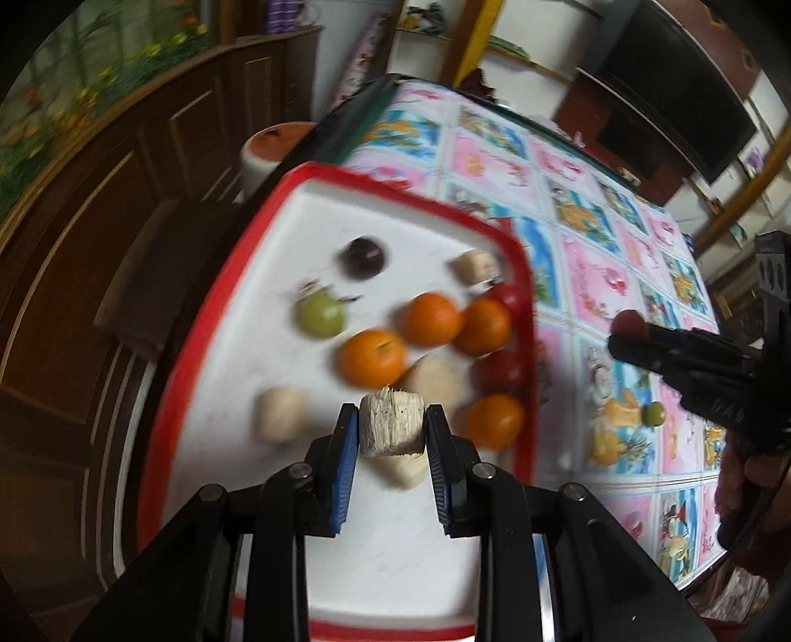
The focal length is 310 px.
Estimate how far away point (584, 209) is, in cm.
35.8
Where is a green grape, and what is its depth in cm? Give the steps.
Position in the image: (320, 313)
Opposite edges: (296, 316), (344, 311)
Size in the image = sqrt((344 - 296)**2 + (316 - 311)**2) = 48 px
Actual size ~ 2.8 cm
Distance from the camera = focal length * actual size / size in the image = 310 * 2.8 / 48 = 18.1 cm
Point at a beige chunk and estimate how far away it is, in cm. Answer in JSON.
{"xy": [281, 413], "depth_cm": 13.5}
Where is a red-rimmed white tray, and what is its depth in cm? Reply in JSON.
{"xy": [391, 576], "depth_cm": 13.1}
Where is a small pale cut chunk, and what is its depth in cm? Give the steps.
Position in the image: (391, 415)
Opposite edges: (392, 389), (392, 455)
Size in the image = 455 - 389 = 66 px
Actual size ~ 2.4 cm
Distance from the camera = focal length * actual size / size in the image = 310 * 2.4 / 66 = 11.3 cm
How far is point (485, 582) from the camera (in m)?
0.044
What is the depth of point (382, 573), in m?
0.131
